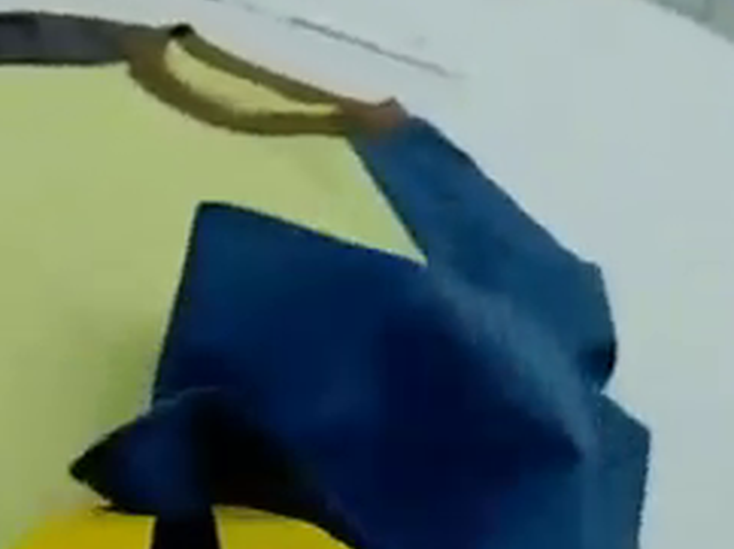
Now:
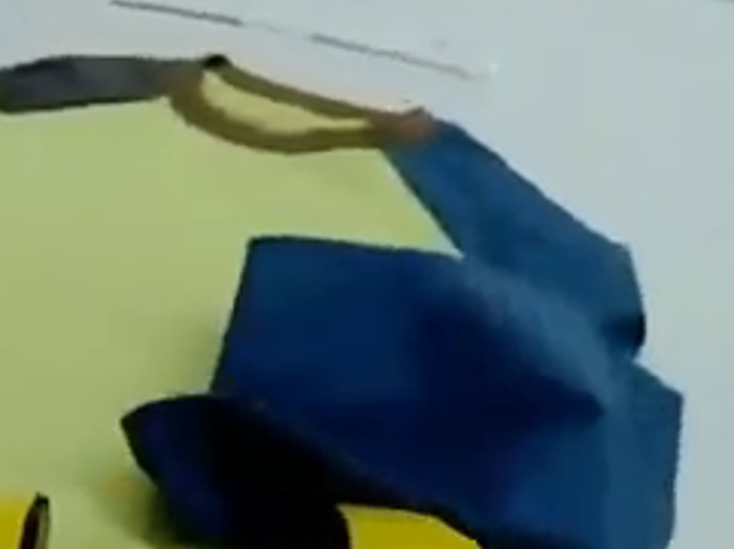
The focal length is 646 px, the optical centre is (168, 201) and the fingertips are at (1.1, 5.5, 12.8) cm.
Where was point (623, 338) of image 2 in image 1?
[595, 368]
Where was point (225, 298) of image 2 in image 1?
[172, 270]
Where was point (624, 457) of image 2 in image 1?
[593, 501]
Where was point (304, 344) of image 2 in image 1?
[261, 336]
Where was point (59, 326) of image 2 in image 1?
out of view
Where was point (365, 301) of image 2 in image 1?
[326, 299]
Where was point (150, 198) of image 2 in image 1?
[94, 168]
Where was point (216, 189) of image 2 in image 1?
[171, 163]
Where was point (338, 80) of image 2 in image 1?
[309, 64]
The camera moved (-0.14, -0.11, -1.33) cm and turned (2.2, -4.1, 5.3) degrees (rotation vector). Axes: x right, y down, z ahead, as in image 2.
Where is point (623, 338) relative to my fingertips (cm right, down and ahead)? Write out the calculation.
Same point in image 1: (595, 368)
Lens distortion: too large to triangulate
Depth ≈ 15.5 cm
Right of the camera ≈ 13.6 cm
Down from the camera ≈ 4.1 cm
From the fingertips = (right, down, depth) - fingertips = (13.6, 4.1, 15.5) - (1.1, 5.5, 12.8) = (12.5, -1.4, 2.7) cm
Is that point where the fingertips would close? no
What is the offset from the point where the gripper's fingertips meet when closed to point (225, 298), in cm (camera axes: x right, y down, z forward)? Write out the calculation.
Same point in image 1: (172, 270)
Lens distortion: small
Corrected for the turn = (172, 270) rotated by (-2.2, 4.1, -5.3) degrees = (226, 293)
Parallax in y = 293 - 298 = -5 px, too small to triangulate
Depth ≈ 17.7 cm
Right of the camera = (x - centre x) * depth / focal length = (225 - 168) * 17.7 / 646 = 1.6 cm
Down from the camera = (y - centre y) * depth / focal length = (298 - 201) * 17.7 / 646 = 2.7 cm
From the fingertips = (right, down, depth) - fingertips = (1.6, 2.7, 17.7) - (1.1, 5.5, 12.8) = (0.5, -2.8, 4.9) cm
Is that point where the fingertips would close? no
